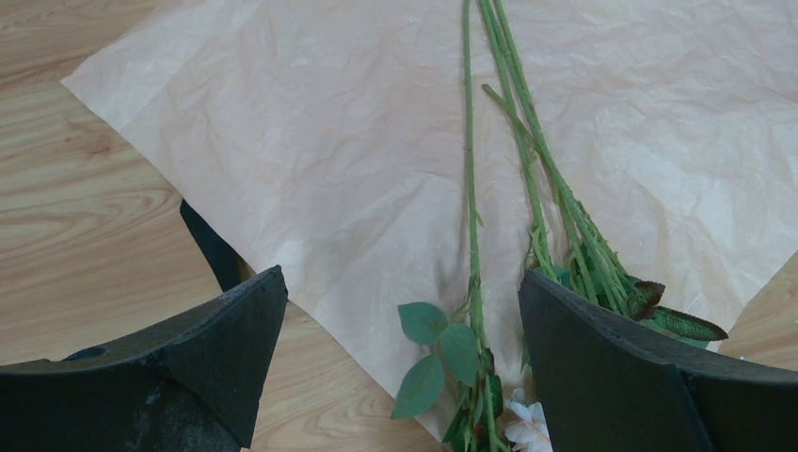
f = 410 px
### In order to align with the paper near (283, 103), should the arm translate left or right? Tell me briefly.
Left, I think.

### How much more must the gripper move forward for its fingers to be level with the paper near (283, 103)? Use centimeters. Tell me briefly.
Close to 20.7 centimeters.

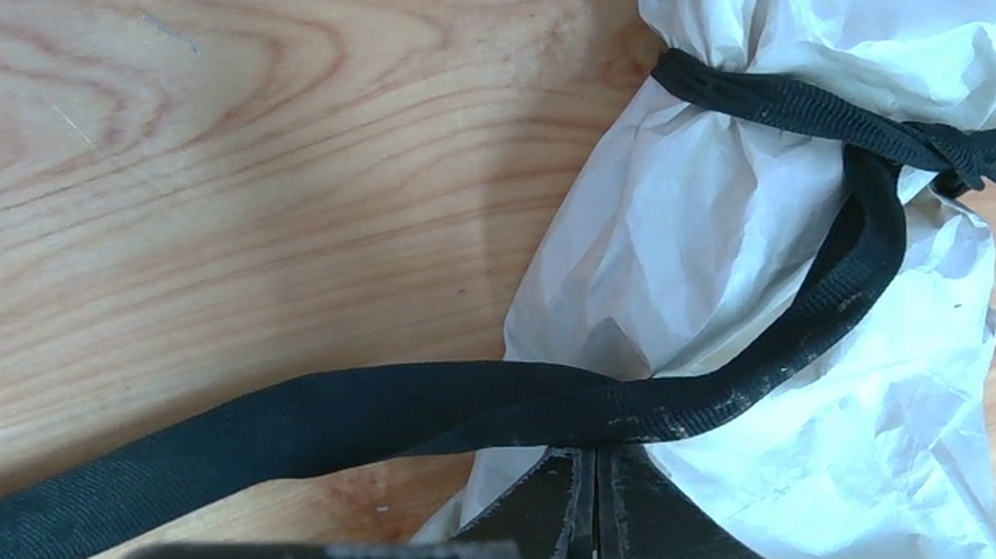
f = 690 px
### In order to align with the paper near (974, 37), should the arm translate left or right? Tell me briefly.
Right, I think.

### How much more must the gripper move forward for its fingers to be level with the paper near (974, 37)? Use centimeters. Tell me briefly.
Close to 2.2 centimeters.

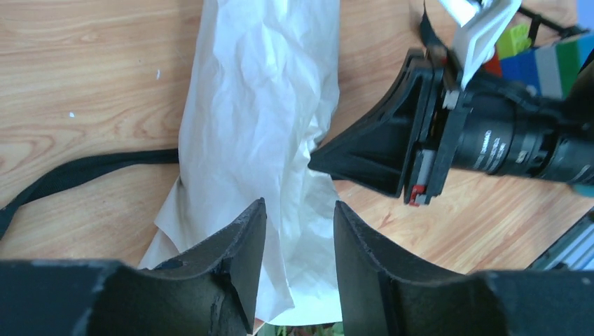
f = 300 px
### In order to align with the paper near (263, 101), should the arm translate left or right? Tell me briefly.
Left, I think.

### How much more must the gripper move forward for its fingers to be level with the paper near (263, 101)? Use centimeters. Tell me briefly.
Close to 7.8 centimeters.

